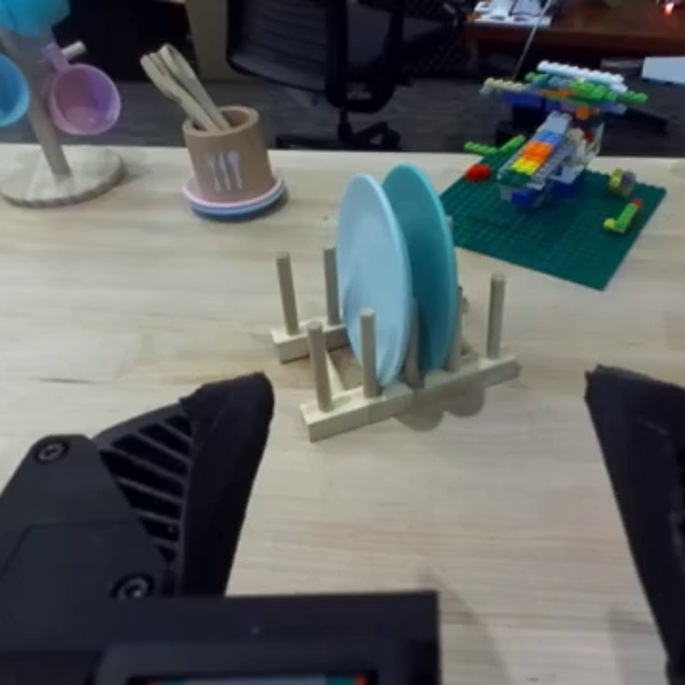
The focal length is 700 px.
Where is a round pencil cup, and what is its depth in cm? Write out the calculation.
Position in the image: (229, 153)
Edge pixels: (193, 163), (265, 145)
Apparent span = sqrt((265 - 193)^2 + (163 - 145)^2) = 74 px
Physical span: about 5.6 cm
Distance from the camera = focal length * physical span / apparent span = 700 * 5.6 / 74 = 53.0 cm
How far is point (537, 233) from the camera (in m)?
0.527
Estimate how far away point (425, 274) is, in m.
0.345
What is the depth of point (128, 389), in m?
0.406
